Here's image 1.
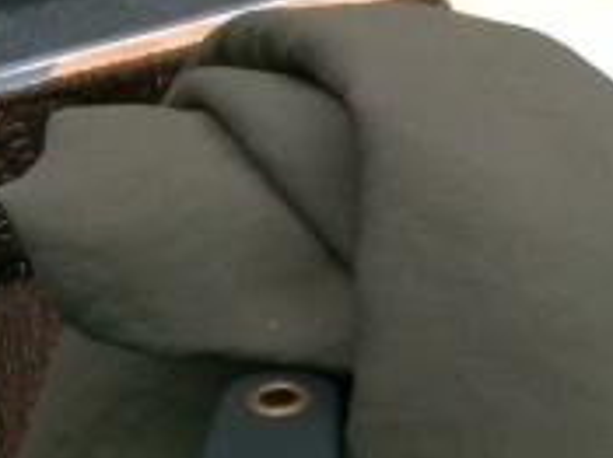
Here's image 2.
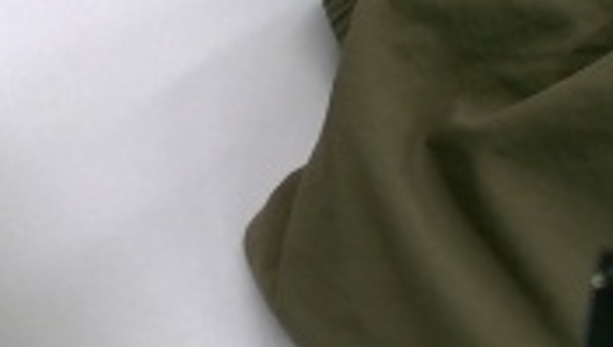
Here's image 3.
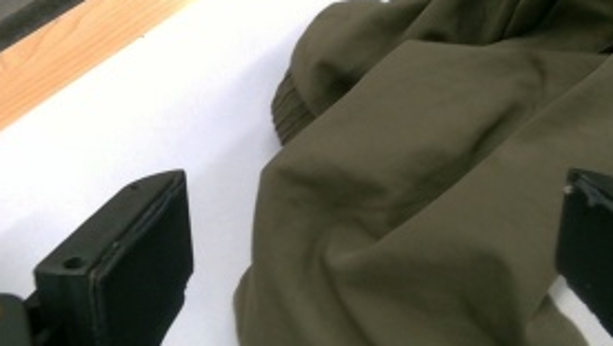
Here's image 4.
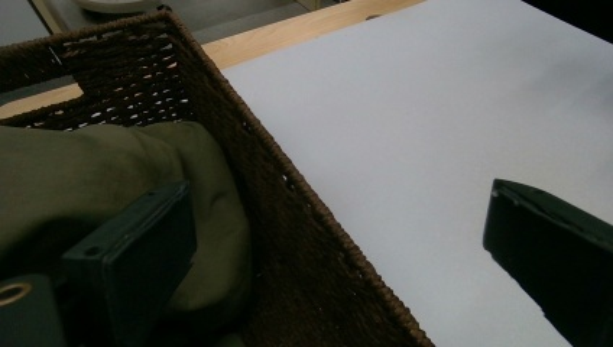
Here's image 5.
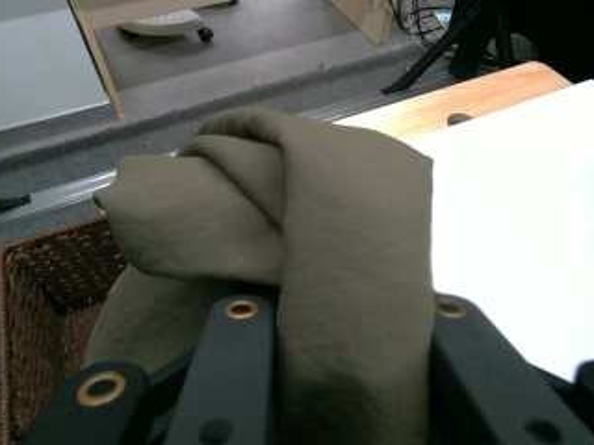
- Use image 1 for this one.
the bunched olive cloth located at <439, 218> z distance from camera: 0.074 metres
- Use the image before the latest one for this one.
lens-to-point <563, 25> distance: 0.518 metres
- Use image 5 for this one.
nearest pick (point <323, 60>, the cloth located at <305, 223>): the cloth located at <305, 223>
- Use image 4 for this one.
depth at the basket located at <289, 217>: 0.185 metres
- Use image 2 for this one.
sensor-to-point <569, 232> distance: 0.217 metres
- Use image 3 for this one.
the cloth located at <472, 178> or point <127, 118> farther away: point <127, 118>
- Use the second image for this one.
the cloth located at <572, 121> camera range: 0.209 metres
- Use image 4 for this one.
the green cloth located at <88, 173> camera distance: 0.112 metres
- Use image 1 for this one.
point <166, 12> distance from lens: 1.366 metres
